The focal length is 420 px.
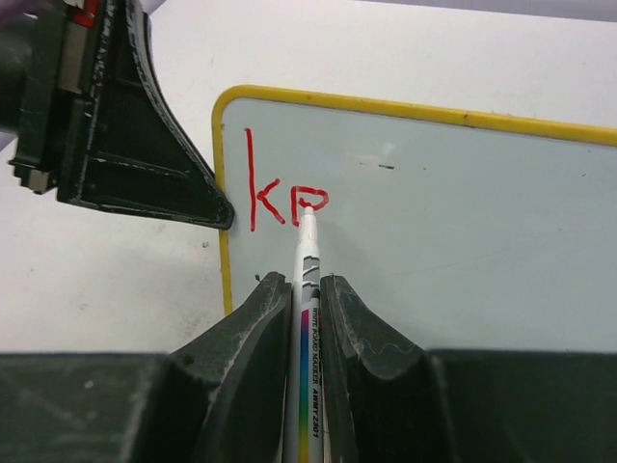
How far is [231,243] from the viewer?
246 millimetres

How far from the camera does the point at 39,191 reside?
18.8cm

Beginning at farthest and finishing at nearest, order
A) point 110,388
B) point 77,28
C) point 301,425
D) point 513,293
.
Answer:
point 513,293, point 77,28, point 301,425, point 110,388

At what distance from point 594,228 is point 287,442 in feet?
0.513

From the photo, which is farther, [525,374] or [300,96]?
[300,96]

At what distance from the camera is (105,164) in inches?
7.89

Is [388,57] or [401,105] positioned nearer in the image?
[401,105]

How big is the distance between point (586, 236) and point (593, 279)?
0.022m

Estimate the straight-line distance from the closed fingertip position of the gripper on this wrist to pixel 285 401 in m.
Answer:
0.047

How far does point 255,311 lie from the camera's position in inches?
3.97

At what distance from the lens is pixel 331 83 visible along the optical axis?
531 millimetres

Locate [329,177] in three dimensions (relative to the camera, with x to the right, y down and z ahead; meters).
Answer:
(0.010, -0.027, 0.205)

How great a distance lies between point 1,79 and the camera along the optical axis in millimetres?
179

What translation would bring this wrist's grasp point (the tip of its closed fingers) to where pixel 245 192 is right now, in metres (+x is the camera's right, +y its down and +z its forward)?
(-0.033, -0.039, 0.078)

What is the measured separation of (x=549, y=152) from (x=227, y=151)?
15.1 centimetres

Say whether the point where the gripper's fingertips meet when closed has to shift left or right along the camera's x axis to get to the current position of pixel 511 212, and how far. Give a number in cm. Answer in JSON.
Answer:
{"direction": "right", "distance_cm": 9.2}

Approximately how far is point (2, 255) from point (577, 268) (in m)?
0.524

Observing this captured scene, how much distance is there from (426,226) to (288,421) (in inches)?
4.83

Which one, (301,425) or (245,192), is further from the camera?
(245,192)

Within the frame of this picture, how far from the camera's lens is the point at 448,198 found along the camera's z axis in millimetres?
190

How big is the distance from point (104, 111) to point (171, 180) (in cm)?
4.5

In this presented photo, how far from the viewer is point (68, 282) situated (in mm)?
414

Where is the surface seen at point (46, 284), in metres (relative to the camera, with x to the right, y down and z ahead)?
(-0.262, 0.053, 0.418)

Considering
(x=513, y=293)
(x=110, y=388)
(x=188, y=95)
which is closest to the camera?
(x=110, y=388)

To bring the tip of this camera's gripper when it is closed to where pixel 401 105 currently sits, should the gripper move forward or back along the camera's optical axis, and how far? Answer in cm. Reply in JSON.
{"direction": "forward", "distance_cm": 2.8}

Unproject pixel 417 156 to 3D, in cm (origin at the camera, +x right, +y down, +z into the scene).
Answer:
(4.9, -3.3, 18.6)

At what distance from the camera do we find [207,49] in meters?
0.627
